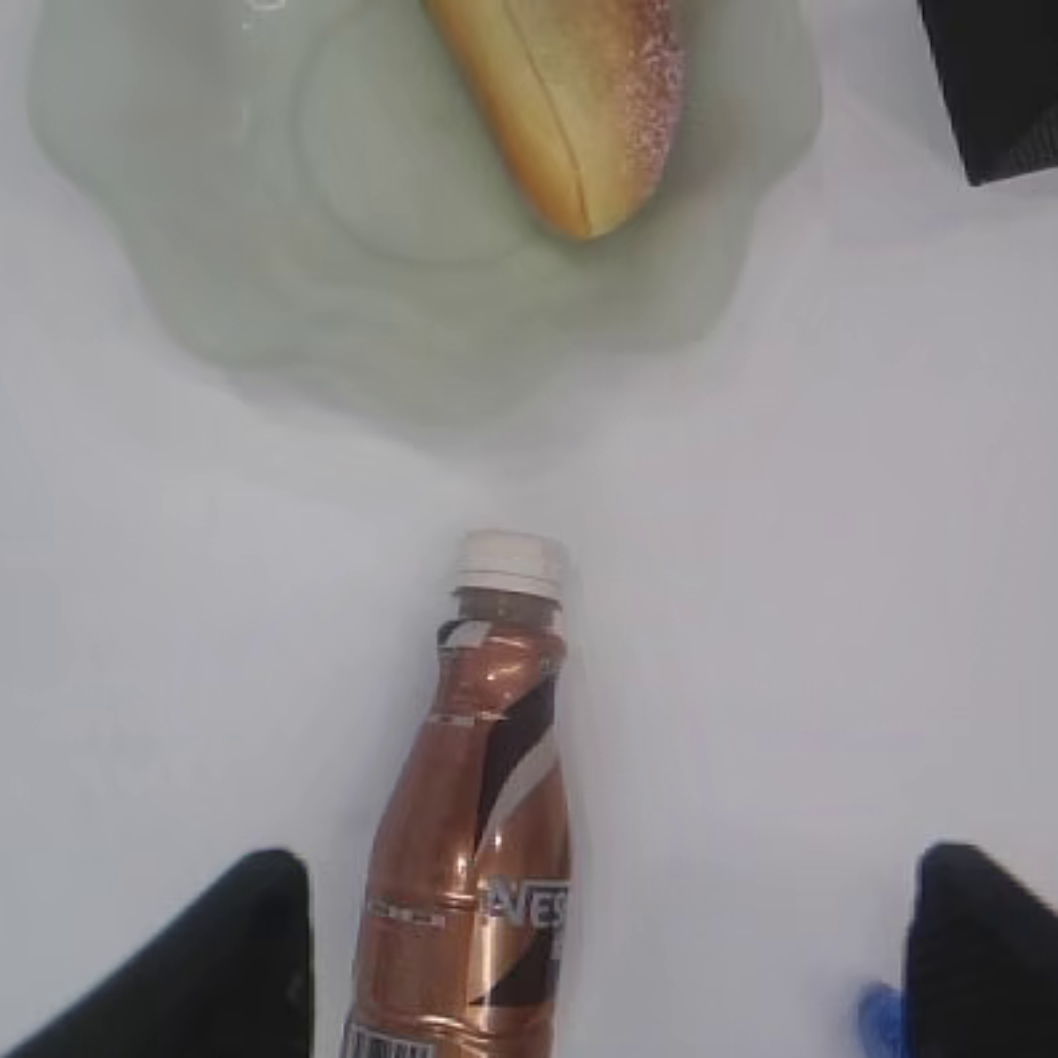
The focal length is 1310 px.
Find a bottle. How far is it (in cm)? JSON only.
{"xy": [462, 926], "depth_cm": 34.6}
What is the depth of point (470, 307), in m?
0.415
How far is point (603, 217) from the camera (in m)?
0.387
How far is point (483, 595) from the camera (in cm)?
37.1
